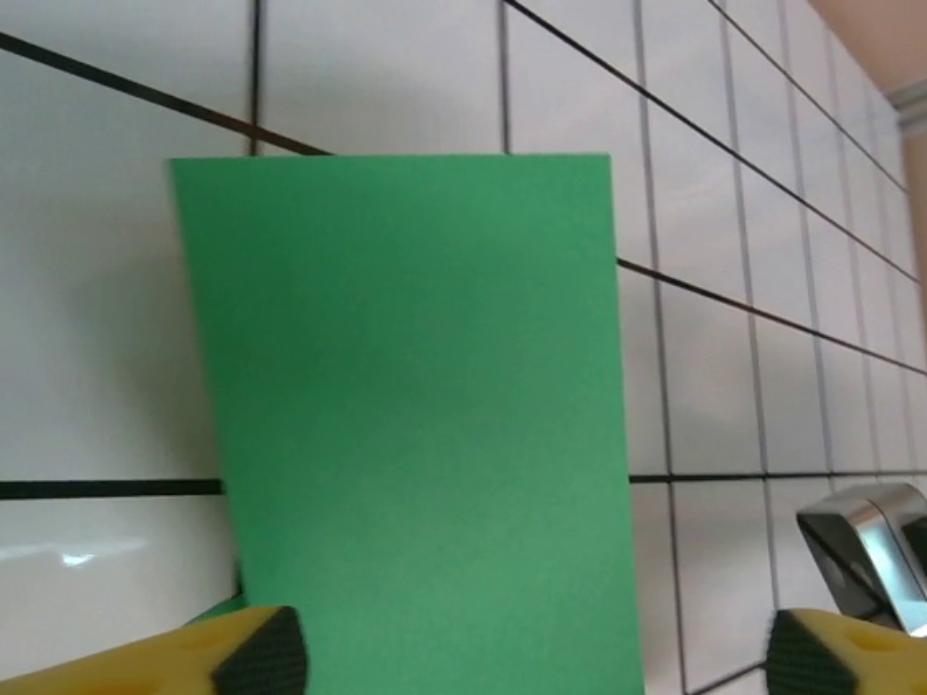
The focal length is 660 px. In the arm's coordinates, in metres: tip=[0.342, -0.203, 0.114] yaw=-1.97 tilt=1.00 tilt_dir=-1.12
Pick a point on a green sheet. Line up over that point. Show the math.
Green sheet: pixel (408, 330)
Where the gripper would land: (310, 607)
Error right in the picture ≈ 0.006 m
Error up in the picture ≈ 0.058 m
Picture right, in the arm's axes = (cos(yaw), sin(yaw)) = (cos(-1.97), sin(-1.97)) = (-0.389, -0.921)
Picture up, in the arm's axes = (-sin(yaw), cos(yaw)) = (0.921, -0.389)
Move = error right × picture right + error up × picture up = 0.006 × (-0.389, -0.921) + 0.058 × (0.921, -0.389) = (0.051, -0.028) m
Target = tip + move = (0.342, -0.203) + (0.051, -0.028) = (0.393, -0.231) m
Length of the move = √(0.051² + (-0.028)²) = 0.058 m
Already lined up (within 0.02 m)? 0.058 ≥ 0.02, so no
